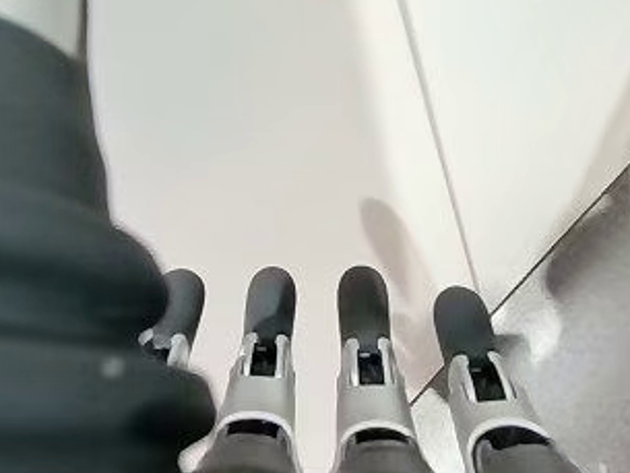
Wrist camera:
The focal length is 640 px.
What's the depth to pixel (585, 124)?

~45.4cm

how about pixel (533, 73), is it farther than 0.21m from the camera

yes

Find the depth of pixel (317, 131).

~25.8cm

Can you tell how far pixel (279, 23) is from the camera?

~20.9cm

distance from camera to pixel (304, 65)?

~22.9cm

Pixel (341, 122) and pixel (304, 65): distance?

~4.2cm

